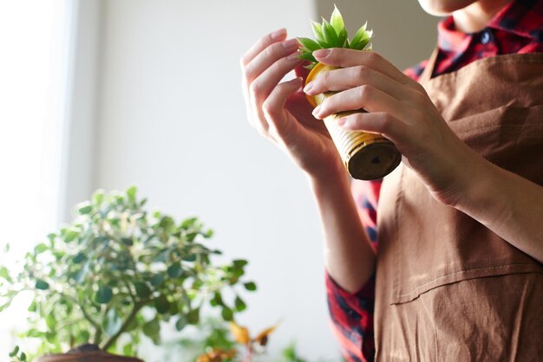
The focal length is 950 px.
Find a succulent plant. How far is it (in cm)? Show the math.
Location: (333, 37)
Edges: (300, 44), (371, 30)
Size in the image = sqrt((371 - 300)^2 + (44 - 30)^2) = 72 px
Real size: about 6.5 cm
Distance from the camera = focal length * real size / size in the image = 950 * 6.5 / 72 = 85.8 cm
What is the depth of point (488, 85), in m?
0.98
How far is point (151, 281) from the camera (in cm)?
104.2
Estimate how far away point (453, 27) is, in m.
1.11
